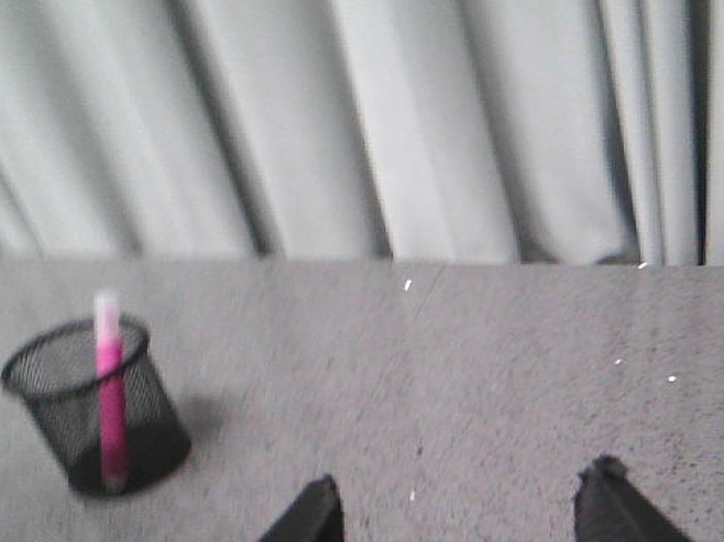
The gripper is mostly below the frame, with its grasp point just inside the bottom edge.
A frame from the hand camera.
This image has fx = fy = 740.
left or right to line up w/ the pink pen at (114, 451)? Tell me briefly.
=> left
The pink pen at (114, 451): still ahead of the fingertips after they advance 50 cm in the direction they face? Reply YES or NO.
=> NO
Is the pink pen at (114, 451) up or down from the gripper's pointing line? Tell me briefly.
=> The gripper should go down.
